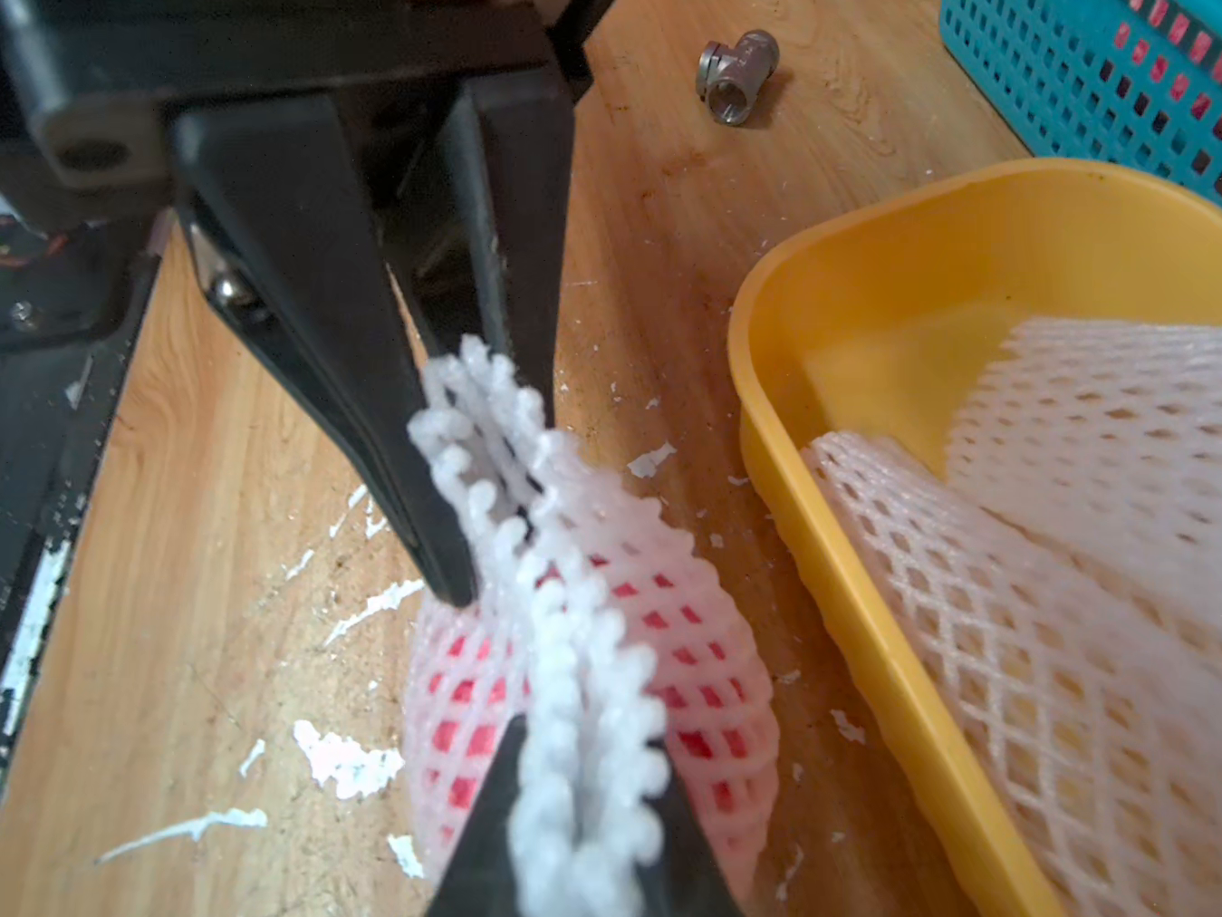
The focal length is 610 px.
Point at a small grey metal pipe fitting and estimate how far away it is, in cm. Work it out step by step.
Position in the image: (736, 77)
Edge pixels: (701, 54), (763, 88)
Span in pixels = √((763 - 701)² + (88 - 54)²) = 71 px
Real span ≈ 3.8 cm
Distance from the camera = focal length × real span / span in pixels = 610 × 3.8 / 71 = 32.6 cm
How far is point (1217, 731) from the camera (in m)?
0.13
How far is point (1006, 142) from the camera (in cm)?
31.1
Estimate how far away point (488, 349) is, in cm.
10.4
